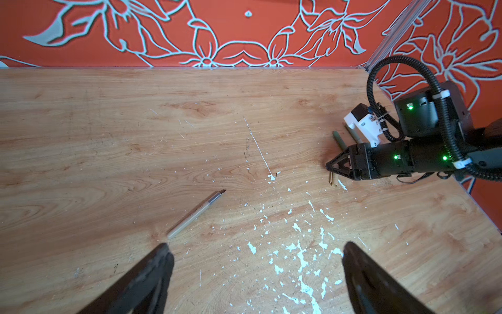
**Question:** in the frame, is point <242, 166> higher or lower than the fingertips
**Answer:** higher

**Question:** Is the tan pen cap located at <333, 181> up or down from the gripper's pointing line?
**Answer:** down

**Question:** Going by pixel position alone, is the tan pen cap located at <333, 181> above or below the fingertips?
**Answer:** above

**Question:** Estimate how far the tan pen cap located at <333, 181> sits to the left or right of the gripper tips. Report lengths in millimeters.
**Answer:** right: 191

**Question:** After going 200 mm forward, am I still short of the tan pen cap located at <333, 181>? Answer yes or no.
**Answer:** yes

